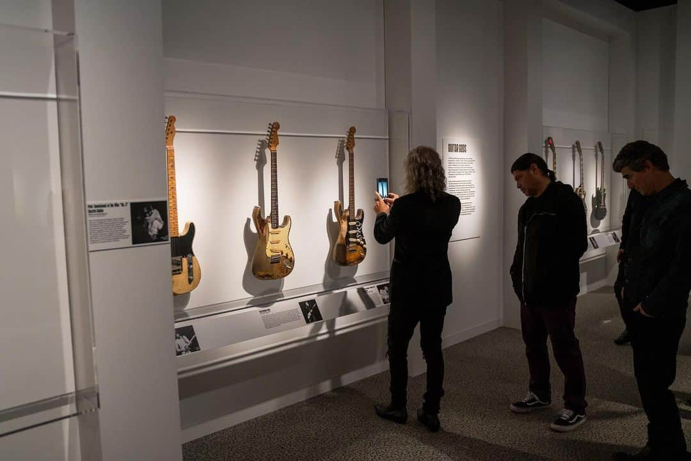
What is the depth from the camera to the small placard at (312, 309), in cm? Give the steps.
Edges: (306, 300), (315, 322)
Actual size across the view ≈ 14.2 cm
Apparent size = √((315 − 306)² + (322 − 300)²) = 24 px
Focal length ≈ 610 px
Distance from the camera = focal length × actual size / apparent size = 610 × 14.2 / 24 = 360.9 cm
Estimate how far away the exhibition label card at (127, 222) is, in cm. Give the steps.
Edges: (87, 228), (168, 224)
Actual size across the view ≈ 33.6 cm
Apparent size = √((168 − 87)² + (228 − 224)²) = 81 px
Distance from the camera = focal length × actual size / apparent size = 610 × 33.6 / 81 = 253.0 cm
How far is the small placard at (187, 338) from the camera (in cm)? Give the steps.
Edges: (182, 326), (188, 353)
Actual size across the view ≈ 13.8 cm
Apparent size = √((188 − 182)² + (353 − 326)²) = 28 px
Distance from the camera = focal length × actual size / apparent size = 610 × 13.8 / 28 = 300.6 cm
